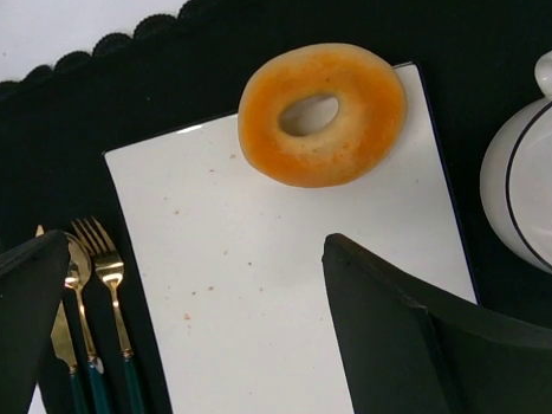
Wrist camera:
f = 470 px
### If the orange bagel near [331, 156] and the white two-handled cup traded places, would the orange bagel end up to the left or right of the white two-handled cup?
right

### Camera's view: is leftward or rightward the way to push the orange bagel so it ends up touching the white two-handled cup?
rightward

